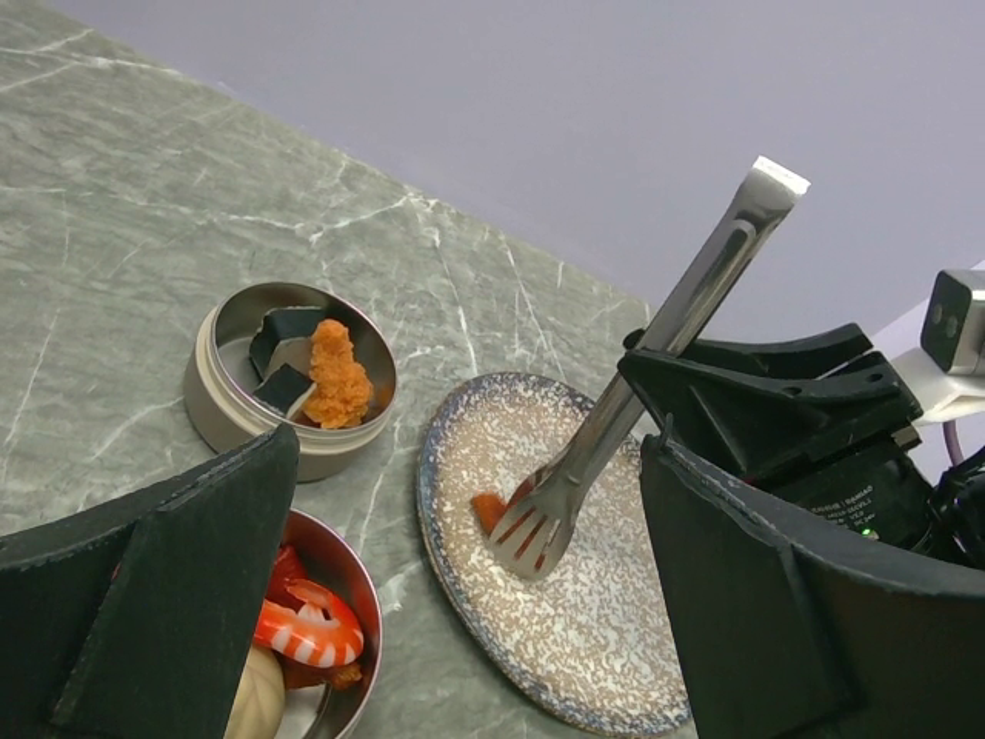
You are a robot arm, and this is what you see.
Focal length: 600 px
Query: Which way along the image's horizontal axis does the orange food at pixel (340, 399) need to go to meet the speckled grey round plate at pixel (582, 639)? Reply with left or right.
Result: right
Query: On screen, must the orange food move down or up to reach the speckled grey round plate at pixel (582, 639)?
Result: down
